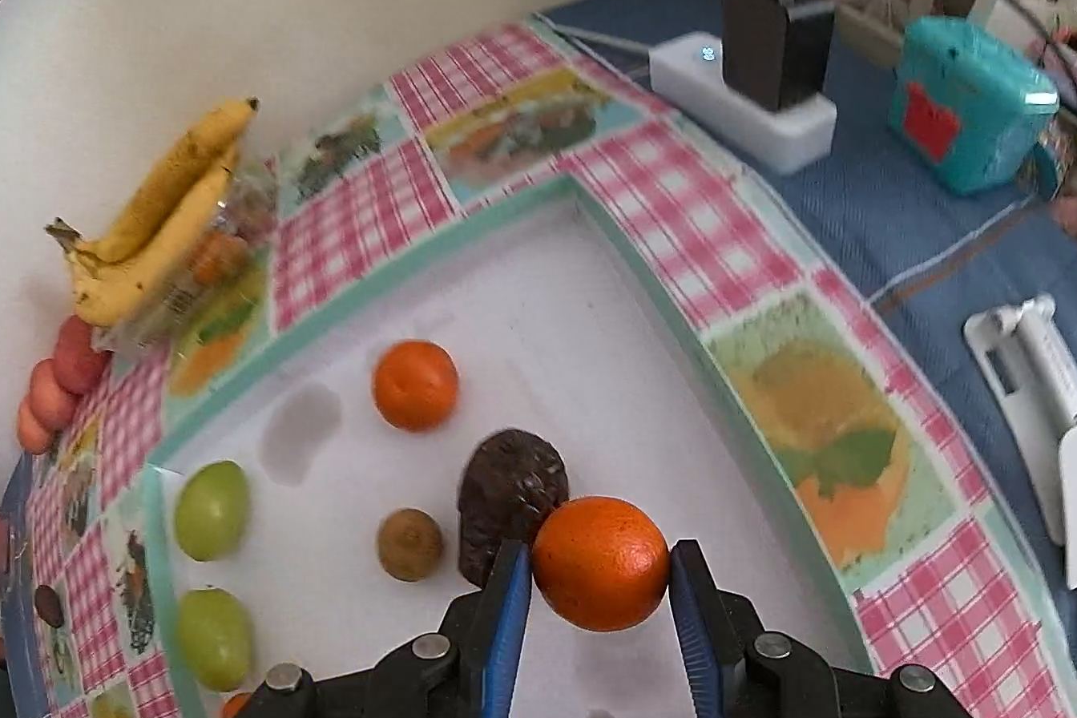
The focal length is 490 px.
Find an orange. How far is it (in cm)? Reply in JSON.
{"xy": [599, 558], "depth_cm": 10.8}
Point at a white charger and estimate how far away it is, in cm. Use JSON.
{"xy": [786, 139], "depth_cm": 19.5}
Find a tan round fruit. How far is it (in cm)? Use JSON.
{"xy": [412, 544], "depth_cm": 15.8}
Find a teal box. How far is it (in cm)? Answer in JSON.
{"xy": [946, 82], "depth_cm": 14.8}
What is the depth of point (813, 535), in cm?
13.1
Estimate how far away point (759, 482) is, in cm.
15.9
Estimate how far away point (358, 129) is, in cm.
29.6
